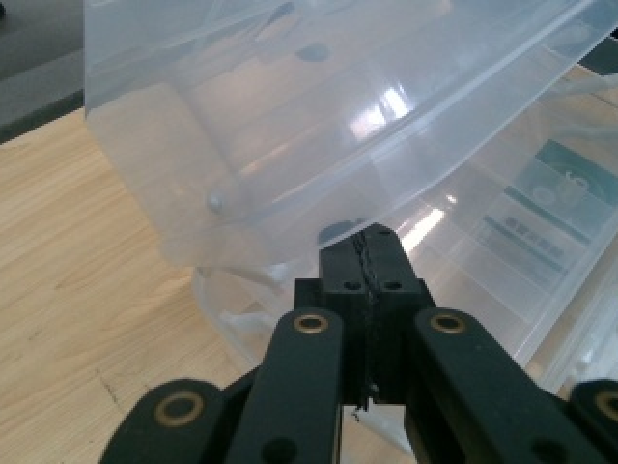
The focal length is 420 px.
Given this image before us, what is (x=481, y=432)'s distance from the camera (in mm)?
50

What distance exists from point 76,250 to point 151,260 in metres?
0.064

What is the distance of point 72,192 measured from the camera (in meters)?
0.384

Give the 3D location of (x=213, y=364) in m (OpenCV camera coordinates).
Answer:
(-0.070, 0.097, 0.306)

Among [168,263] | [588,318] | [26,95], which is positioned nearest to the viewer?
[588,318]

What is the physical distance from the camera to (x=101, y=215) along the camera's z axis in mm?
372

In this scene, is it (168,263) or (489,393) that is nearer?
(489,393)

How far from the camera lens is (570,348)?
0.231m

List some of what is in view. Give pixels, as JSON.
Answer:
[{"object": "teal label", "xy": [568, 182]}]

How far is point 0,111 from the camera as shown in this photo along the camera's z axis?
1.262m

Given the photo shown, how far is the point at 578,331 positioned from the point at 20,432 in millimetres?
353

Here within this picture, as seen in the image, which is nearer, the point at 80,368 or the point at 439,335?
the point at 439,335

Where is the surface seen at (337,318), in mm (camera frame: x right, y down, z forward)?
(5, 15, 75)

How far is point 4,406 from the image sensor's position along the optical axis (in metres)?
0.281

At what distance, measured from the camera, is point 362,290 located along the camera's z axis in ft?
0.273

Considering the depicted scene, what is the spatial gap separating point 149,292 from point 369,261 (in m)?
0.281

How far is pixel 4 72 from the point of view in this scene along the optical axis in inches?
53.62

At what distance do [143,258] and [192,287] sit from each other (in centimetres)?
5.1
